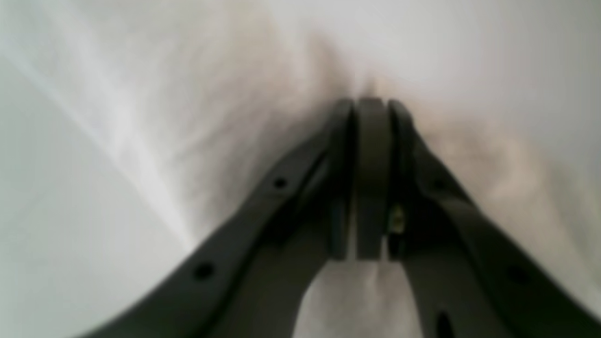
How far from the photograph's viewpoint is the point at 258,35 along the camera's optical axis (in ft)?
0.402

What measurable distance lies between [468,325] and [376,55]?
0.084 metres

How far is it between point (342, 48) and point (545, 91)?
0.068 metres

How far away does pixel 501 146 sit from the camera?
116 millimetres

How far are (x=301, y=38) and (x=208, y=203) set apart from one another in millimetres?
63

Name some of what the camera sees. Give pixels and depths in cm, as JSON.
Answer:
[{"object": "white cotton T-shirt", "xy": [204, 72], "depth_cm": 12.4}]

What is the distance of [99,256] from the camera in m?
0.136

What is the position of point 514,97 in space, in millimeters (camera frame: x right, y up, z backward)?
(70, 24, -112)

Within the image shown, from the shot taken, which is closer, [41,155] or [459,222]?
[459,222]

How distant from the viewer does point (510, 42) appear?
109 millimetres

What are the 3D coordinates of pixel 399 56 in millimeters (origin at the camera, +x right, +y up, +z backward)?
(32, 37, -116)

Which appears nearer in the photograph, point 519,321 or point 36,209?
point 519,321

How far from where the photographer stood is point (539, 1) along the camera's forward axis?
0.106 metres

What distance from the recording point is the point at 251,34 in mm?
123

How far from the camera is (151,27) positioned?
0.125 metres

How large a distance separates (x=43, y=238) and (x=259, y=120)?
8.1 centimetres

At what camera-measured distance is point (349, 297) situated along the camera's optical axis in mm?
130
